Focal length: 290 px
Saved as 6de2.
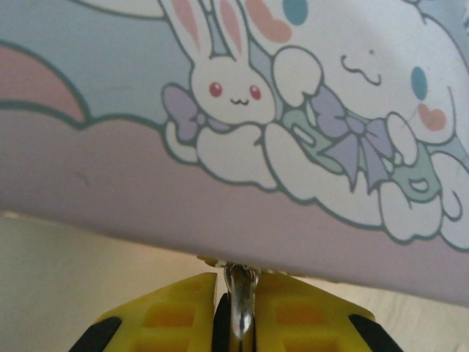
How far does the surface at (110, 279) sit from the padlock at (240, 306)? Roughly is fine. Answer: In the real scene, the padlock at (240, 306) and the surface at (110, 279) are separated by 5 centimetres, point to point.
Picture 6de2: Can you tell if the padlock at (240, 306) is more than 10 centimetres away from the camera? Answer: No.
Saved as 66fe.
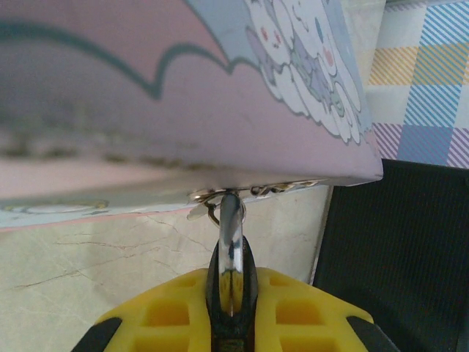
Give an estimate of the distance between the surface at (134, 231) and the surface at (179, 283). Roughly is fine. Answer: The distance from the surface at (134, 231) to the surface at (179, 283) is 10 centimetres.
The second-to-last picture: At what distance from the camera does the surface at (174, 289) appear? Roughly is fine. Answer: The distance from the camera to the surface at (174, 289) is 8 centimetres.
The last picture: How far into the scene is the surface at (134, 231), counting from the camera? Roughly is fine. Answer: The z-distance from the camera to the surface at (134, 231) is 17 centimetres.
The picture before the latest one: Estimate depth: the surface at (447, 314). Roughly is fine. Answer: The surface at (447, 314) appears at a camera distance of 17 centimetres.
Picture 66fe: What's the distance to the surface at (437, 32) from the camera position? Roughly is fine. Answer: From the lens, the surface at (437, 32) is about 60 centimetres away.
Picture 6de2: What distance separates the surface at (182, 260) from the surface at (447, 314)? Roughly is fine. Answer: The surface at (182, 260) and the surface at (447, 314) are 16 centimetres apart.
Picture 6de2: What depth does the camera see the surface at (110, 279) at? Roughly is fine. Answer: The camera is separated from the surface at (110, 279) by 10 centimetres.
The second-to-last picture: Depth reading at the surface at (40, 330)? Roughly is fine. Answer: The range from the camera to the surface at (40, 330) is 9 centimetres.
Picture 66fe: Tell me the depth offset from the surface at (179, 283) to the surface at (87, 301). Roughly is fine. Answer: Subtracting the depth of the surface at (179, 283) from that of the surface at (87, 301) gives 7 centimetres.
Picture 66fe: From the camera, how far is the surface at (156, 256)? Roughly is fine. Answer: The camera sees the surface at (156, 256) at a depth of 18 centimetres.
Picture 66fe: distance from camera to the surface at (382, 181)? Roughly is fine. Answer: The camera's distance to the surface at (382, 181) comes out to 43 centimetres.
